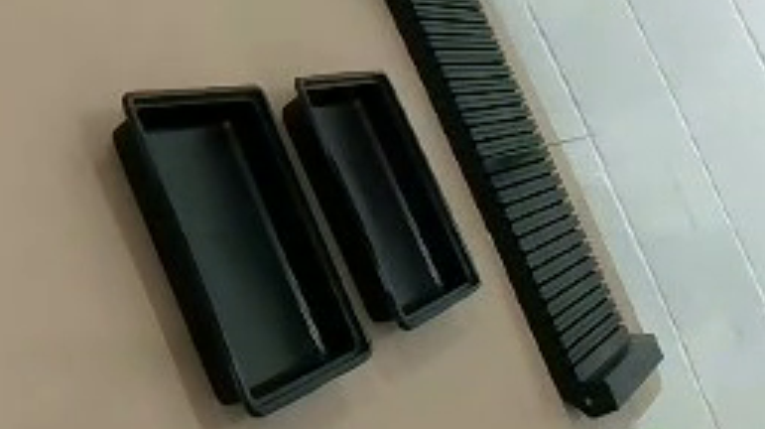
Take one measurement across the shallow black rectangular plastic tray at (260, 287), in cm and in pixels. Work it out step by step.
Physical span ≈ 18.6 cm
Edges: (178, 94), (302, 394)
Span in pixels = √((302 - 178)² + (394 - 94)²) = 325 px
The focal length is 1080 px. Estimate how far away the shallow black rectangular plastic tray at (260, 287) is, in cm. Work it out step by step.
Depth = focal length × physical span / span in pixels = 1080 × 18.6 / 325 = 61.8 cm
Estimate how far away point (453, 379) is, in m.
0.786
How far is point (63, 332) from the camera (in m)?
0.505
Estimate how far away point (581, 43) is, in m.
2.079
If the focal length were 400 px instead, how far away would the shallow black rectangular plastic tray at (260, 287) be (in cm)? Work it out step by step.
Depth = focal length × physical span / span in pixels = 400 × 18.6 / 325 = 22.9 cm
